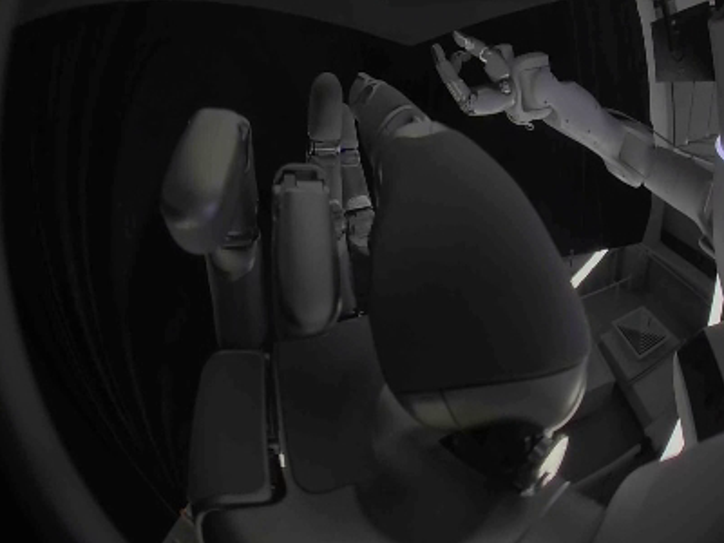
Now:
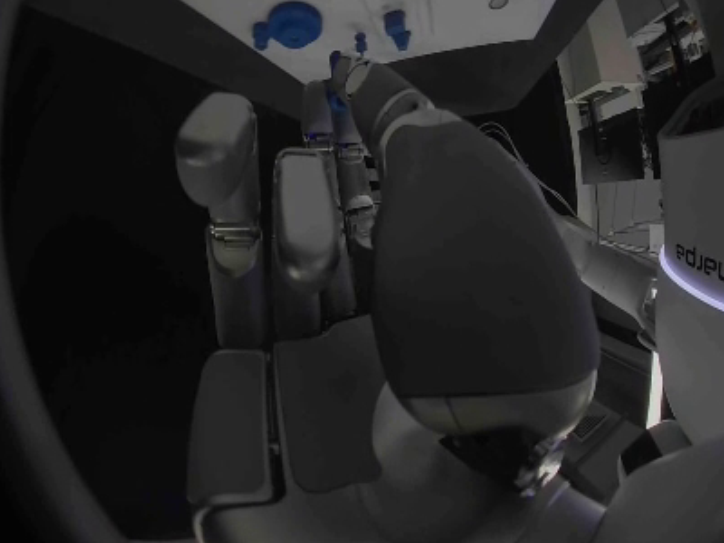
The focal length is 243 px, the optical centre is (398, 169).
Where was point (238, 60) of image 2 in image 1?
out of view
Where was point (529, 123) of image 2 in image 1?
[598, 13]
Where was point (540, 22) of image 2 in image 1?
out of view
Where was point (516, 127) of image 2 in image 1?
[585, 18]
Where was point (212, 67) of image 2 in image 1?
[301, 0]
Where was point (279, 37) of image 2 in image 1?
out of view
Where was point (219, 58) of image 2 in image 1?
out of view
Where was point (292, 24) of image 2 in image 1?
out of view
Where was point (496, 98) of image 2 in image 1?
out of view
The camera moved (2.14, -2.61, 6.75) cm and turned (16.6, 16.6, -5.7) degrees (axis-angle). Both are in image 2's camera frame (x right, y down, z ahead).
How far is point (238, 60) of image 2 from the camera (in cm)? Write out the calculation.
Match in image 1: out of view, so can't triangulate
Depth by eye ≈ 28.1 cm
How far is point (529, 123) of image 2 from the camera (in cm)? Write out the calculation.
Match in image 1: (598, 13)
Lens distortion: too large to triangulate
Depth by eye ≈ 133.0 cm
